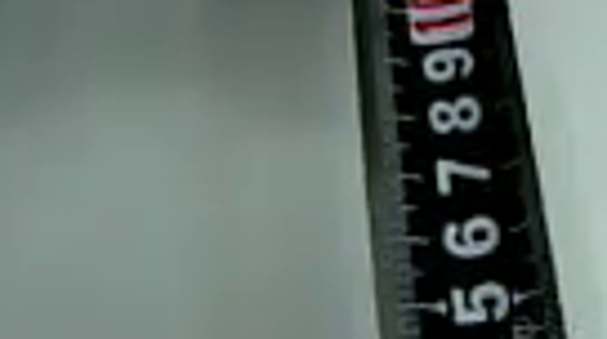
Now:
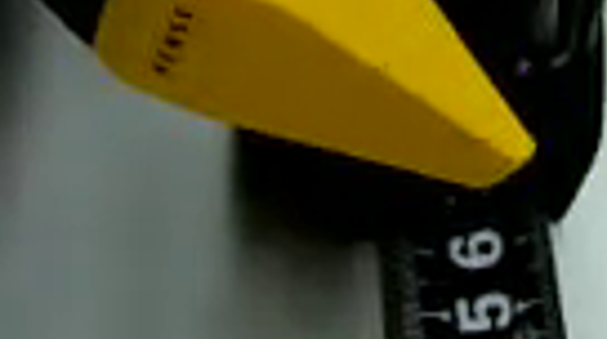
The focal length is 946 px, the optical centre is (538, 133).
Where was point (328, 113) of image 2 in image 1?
out of view
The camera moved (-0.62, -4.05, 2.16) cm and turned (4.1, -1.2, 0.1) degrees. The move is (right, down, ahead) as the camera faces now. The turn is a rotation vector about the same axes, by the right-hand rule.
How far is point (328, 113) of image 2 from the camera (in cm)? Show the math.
Match in image 1: out of view, so can't triangulate
Depth ≈ 10.7 cm
